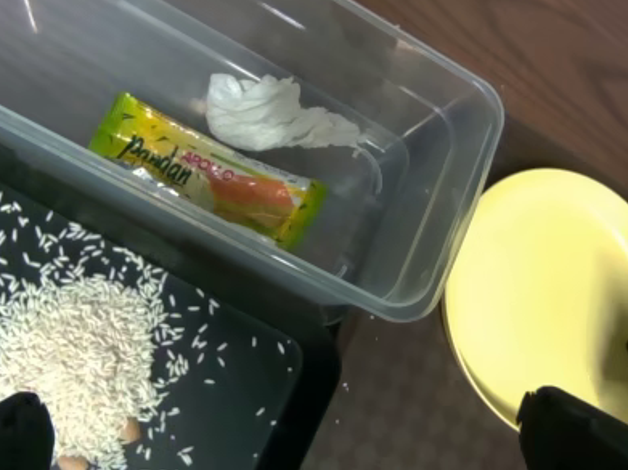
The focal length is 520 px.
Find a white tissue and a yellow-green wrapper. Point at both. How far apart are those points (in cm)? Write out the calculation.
White tissue: at (257, 119), depth: about 30.3 cm
Yellow-green wrapper: at (265, 199), depth: about 31.0 cm
Gap in the image plane: about 4.6 cm
Depth gap = 31.0 - 30.3 = 0.7 cm
Distance = sqrt(gap in the image plane^2 + depth gap^2) = sqrt(4.6^2 + 0.7^2) = 4.7 cm
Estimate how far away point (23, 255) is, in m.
0.29
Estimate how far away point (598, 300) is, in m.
0.37
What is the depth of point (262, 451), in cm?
30.1
